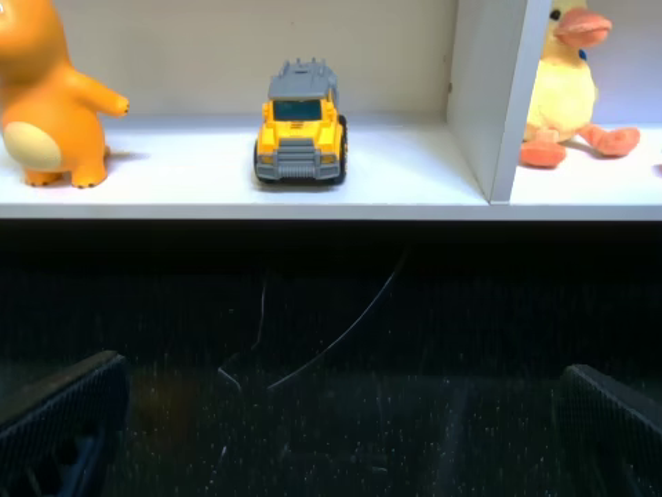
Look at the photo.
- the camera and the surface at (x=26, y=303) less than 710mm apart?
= yes
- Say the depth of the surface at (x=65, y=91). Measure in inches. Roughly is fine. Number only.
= 12
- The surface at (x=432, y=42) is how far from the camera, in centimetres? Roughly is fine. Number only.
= 41
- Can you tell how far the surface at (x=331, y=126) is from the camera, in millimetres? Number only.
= 298
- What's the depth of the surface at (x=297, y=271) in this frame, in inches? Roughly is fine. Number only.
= 15
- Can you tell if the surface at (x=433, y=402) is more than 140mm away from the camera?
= yes
